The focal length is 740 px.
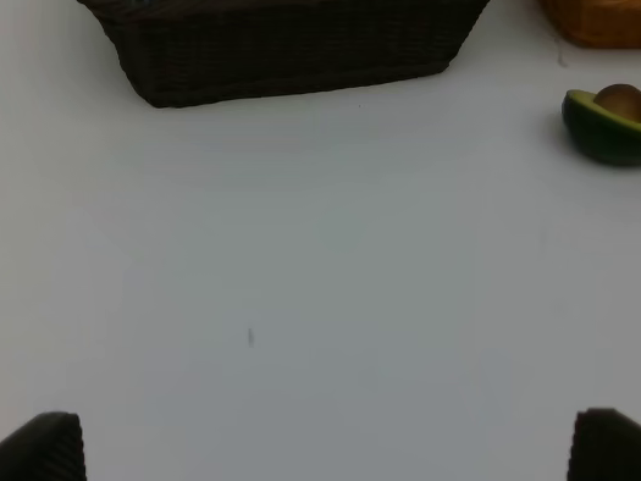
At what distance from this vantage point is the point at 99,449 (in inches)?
14.93

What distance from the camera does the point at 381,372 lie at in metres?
0.420

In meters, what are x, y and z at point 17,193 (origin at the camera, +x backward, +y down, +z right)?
(-0.479, -0.030, -0.196)

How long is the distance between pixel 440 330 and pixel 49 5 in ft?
1.337

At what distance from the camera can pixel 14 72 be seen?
0.547 m

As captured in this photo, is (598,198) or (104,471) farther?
(598,198)

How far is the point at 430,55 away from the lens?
0.553m

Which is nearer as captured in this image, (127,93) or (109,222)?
(109,222)

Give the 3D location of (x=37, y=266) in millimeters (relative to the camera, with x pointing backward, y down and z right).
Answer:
(-446, 16, -171)

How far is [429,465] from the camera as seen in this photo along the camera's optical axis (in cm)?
38.9

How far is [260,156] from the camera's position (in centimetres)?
51.9

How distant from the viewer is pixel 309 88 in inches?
21.81

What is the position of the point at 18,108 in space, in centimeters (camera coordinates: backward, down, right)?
(-52.6, -9.4, -21.3)

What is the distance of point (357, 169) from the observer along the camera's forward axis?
0.519 metres

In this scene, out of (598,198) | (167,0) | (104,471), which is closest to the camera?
(104,471)

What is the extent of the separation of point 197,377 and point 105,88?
0.249m

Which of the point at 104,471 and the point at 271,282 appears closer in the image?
the point at 104,471

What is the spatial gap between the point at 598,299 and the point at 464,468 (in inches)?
5.87

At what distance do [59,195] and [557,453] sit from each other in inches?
13.34

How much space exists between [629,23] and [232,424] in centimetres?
44.6

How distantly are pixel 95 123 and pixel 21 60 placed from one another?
90 millimetres

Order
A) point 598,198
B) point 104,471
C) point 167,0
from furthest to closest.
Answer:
1. point 598,198
2. point 167,0
3. point 104,471

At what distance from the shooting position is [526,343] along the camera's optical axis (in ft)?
1.450
